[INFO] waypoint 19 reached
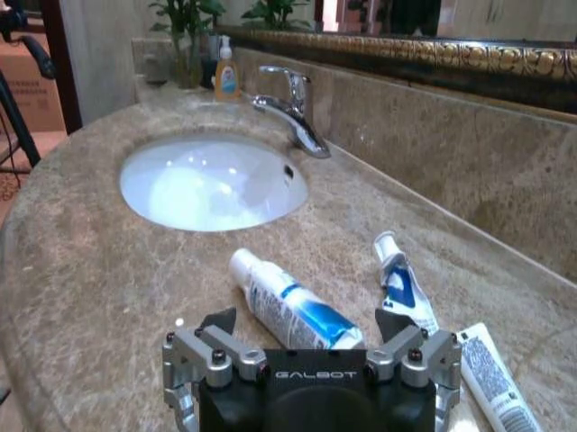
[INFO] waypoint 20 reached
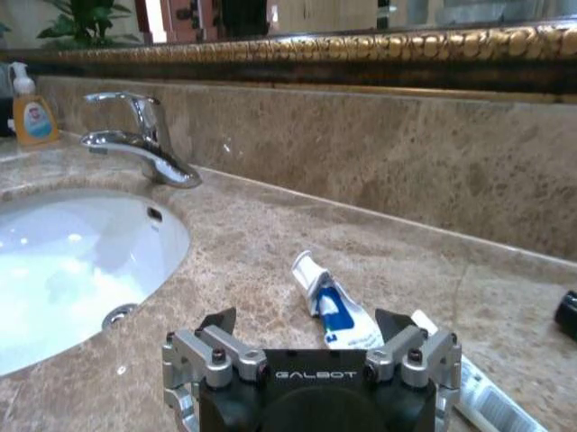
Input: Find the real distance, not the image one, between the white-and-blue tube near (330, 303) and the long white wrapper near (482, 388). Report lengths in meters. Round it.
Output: approx. 0.11 meters
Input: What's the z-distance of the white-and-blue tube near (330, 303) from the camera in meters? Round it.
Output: approx. 0.25 meters
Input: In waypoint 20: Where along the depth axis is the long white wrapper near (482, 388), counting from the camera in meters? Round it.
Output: approx. 0.18 meters
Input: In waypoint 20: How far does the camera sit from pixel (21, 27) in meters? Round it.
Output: approx. 1.06 meters
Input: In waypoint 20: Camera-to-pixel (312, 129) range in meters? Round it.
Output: approx. 0.44 meters
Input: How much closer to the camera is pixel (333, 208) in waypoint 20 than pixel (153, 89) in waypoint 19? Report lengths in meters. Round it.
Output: 0.71 meters
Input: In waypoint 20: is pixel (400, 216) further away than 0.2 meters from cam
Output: yes
